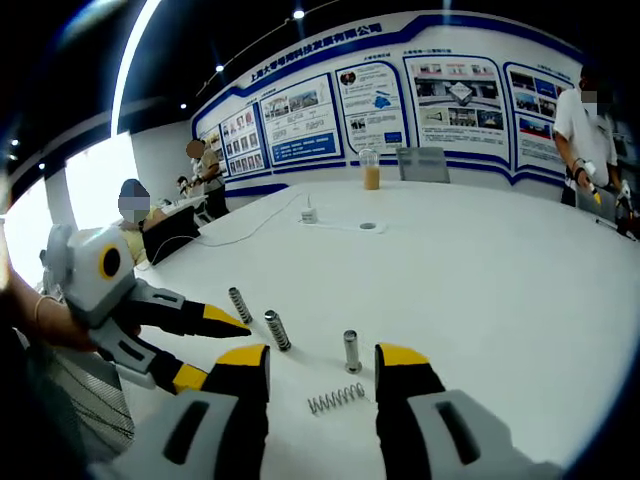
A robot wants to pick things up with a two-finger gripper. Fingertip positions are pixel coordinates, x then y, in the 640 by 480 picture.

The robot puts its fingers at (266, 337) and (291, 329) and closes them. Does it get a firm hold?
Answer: Yes

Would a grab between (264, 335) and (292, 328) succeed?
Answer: Yes

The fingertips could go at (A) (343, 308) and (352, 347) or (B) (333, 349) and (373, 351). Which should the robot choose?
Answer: B

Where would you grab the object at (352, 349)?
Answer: [[339, 352], [365, 355]]

